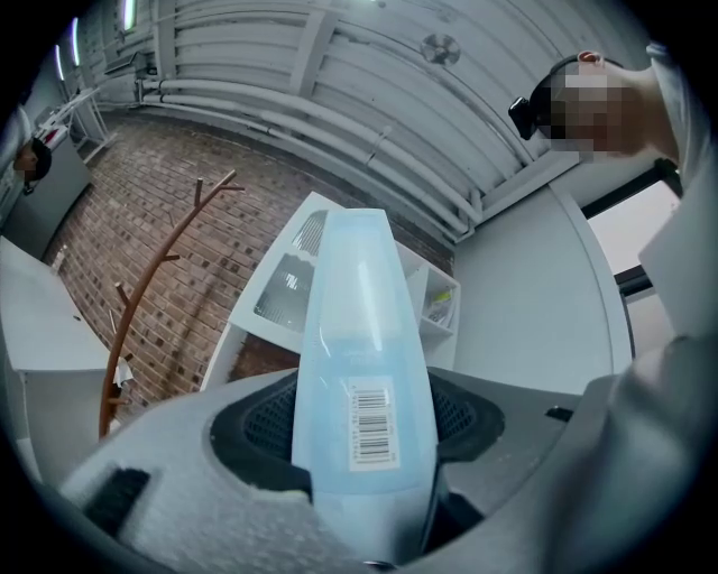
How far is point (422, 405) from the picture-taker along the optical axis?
0.06m

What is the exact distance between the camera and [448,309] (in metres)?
0.88

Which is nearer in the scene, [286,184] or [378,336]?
[378,336]

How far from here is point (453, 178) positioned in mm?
1270

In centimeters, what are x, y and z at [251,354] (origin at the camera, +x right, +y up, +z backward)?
(-51.4, -33.4, -70.0)

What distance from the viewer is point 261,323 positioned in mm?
490

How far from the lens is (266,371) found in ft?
2.31

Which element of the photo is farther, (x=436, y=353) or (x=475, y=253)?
(x=475, y=253)

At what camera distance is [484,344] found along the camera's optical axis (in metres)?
0.94

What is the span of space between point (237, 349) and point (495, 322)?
148.2 centimetres

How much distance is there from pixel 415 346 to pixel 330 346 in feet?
0.14

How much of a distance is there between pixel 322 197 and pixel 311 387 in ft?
2.67

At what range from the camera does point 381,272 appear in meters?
0.10

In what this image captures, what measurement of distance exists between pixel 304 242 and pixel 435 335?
87.0 cm

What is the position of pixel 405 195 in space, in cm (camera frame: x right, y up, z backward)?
(37.5, 72.7, -124.4)

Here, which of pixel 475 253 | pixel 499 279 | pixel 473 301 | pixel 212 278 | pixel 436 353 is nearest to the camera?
pixel 212 278

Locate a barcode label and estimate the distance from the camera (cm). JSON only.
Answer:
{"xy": [373, 424], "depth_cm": 5.4}

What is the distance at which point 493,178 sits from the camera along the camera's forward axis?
1127 millimetres
